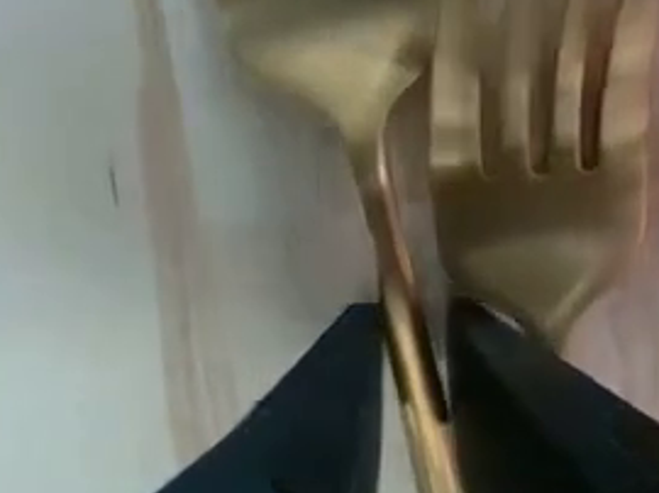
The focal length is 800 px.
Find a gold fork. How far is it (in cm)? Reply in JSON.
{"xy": [540, 91], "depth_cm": 9.0}
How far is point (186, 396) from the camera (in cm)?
11.3
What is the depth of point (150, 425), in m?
0.12
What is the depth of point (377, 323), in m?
0.10
